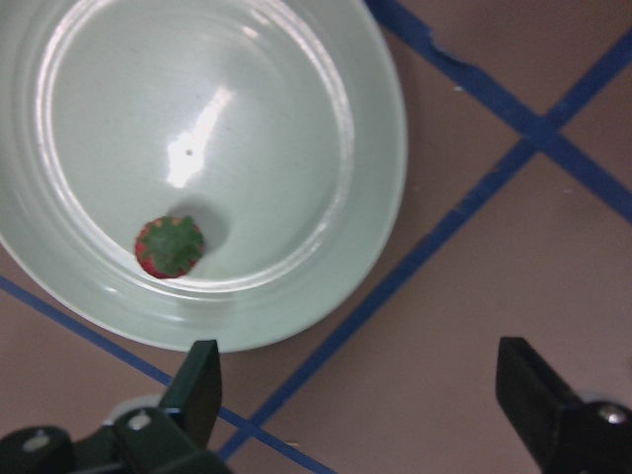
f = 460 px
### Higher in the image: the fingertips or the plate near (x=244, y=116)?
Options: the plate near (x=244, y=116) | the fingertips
the plate near (x=244, y=116)

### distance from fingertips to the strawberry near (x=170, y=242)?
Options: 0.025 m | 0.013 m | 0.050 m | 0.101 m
0.101 m

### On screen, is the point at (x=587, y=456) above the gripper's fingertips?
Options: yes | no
no

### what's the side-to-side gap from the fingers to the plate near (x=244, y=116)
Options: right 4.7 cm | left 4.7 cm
left 4.7 cm

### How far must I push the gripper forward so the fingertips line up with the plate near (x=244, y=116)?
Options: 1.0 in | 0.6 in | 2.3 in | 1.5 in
2.3 in

